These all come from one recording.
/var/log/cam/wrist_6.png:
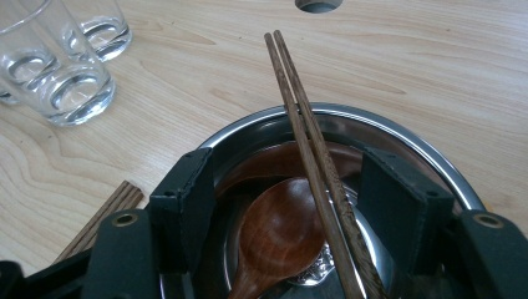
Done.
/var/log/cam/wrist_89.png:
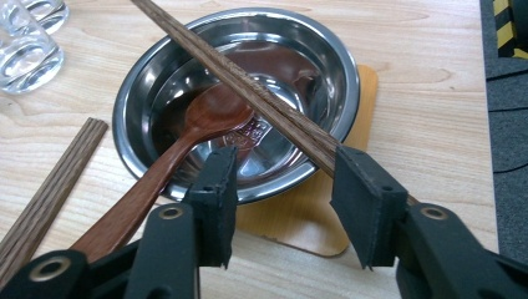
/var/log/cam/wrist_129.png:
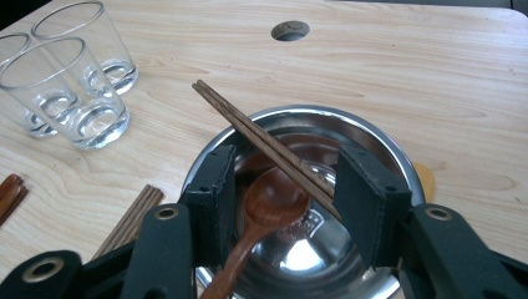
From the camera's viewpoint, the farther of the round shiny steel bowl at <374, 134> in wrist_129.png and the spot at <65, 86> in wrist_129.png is the spot at <65, 86> in wrist_129.png.
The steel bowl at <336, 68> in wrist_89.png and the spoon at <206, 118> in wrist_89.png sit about 8.2 centimetres from each other.
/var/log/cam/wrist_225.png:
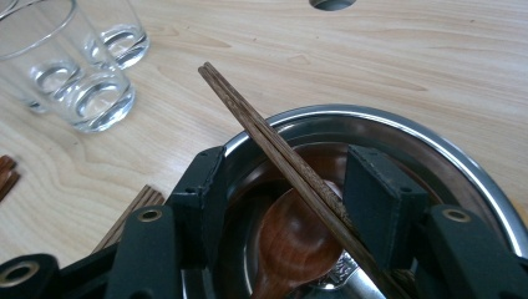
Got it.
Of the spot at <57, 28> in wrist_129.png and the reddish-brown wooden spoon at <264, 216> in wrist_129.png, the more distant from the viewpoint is the spot at <57, 28> in wrist_129.png.
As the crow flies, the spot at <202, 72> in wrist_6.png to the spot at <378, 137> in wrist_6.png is 16.8 centimetres.
